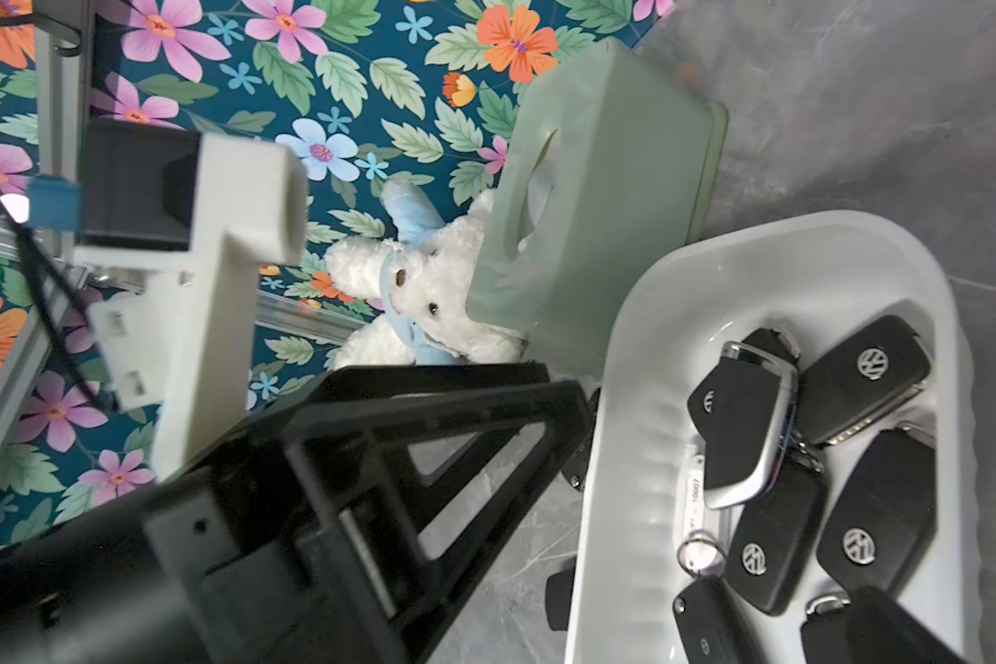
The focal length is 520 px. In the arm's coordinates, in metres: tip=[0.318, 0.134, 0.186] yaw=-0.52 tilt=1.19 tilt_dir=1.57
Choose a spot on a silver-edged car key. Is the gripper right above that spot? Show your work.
Silver-edged car key: at (747, 432)
Spot straight below the gripper: (940, 616)
Error right in the image ≈ -0.051 m
Error up in the image ≈ 0.071 m
Image right, in the arm's axes = (cos(yaw), sin(yaw)) = (cos(-0.52), sin(-0.52)) = (0.868, -0.497)
Image up, in the arm's axes = (-sin(yaw), cos(yaw)) = (0.497, 0.868)
Move = error right × image right + error up × image up = -0.051 × (0.868, -0.497) + 0.071 × (0.497, 0.868) = (-0.009, 0.087) m
Target = tip + move = (0.318, 0.134) + (-0.009, 0.087) = (0.309, 0.221) m
Distance to move = √((-0.009)² + 0.087²) = 0.087 m
Lined up (within 0.02 m)? 0.087 ≥ 0.02, so no
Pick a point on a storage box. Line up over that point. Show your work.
Storage box: at (604, 477)
Spot straight below the gripper: (940, 616)
Error right in the image ≈ -0.116 m
Error up in the image ≈ 0.057 m
Image right, in the arm's axes = (cos(yaw), sin(yaw)) = (cos(-0.52), sin(-0.52)) = (0.868, -0.497)
Image up, in the arm's axes = (-sin(yaw), cos(yaw)) = (0.497, 0.868)
Move = error right × image right + error up × image up = -0.116 × (0.868, -0.497) + 0.057 × (0.497, 0.868) = (-0.072, 0.107) m
Target = tip + move = (0.318, 0.134) + (-0.072, 0.107) = (0.246, 0.241) m
Distance to move = √((-0.072)² + 0.107²) = 0.129 m
Lined up to begin with (within 0.02 m)? 0.129 ≥ 0.02, so no
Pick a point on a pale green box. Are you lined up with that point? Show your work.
Pale green box: at (599, 192)
Spot straight below the gripper: (940, 616)
Error right in the image ≈ -0.095 m
Error up in the image ≈ 0.206 m
Image right, in the arm's axes = (cos(yaw), sin(yaw)) = (cos(-0.52), sin(-0.52)) = (0.868, -0.497)
Image up, in the arm's axes = (-sin(yaw), cos(yaw)) = (0.497, 0.868)
Move = error right × image right + error up × image up = -0.095 × (0.868, -0.497) + 0.206 × (0.497, 0.868) = (0.020, 0.226) m
Target = tip + move = (0.318, 0.134) + (0.020, 0.226) = (0.338, 0.360) m
Distance to move = √(0.020² + 0.226²) = 0.227 m
Lined up (within 0.02 m)? 0.227 ≥ 0.02, so no
